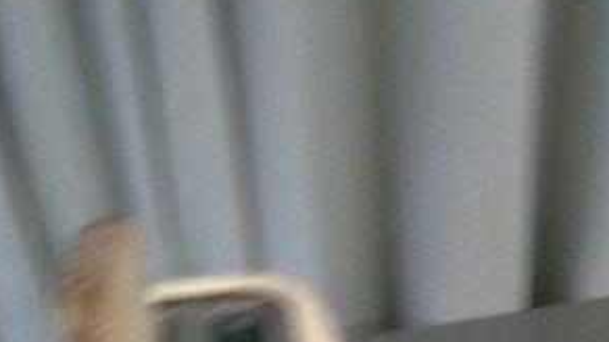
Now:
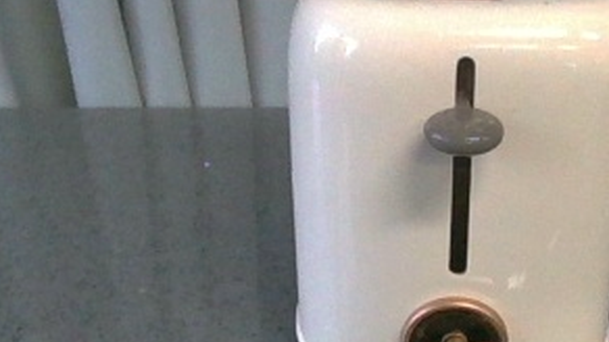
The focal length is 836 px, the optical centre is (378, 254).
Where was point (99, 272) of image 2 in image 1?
out of view
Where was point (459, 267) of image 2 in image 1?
out of view
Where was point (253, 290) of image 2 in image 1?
out of view
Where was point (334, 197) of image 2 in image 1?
out of view
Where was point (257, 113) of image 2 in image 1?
out of view
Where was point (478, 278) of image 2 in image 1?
out of view
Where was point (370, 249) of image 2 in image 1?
out of view
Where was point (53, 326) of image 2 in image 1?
out of view
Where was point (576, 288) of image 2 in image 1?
out of view
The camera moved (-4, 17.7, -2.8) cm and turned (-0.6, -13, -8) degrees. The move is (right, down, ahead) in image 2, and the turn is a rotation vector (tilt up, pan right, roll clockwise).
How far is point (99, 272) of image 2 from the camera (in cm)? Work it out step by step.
In image 1: out of view, so can't triangulate
Depth: about 43.4 cm
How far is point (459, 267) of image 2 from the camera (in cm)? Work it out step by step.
In image 1: out of view, so can't triangulate
Depth: about 27.7 cm
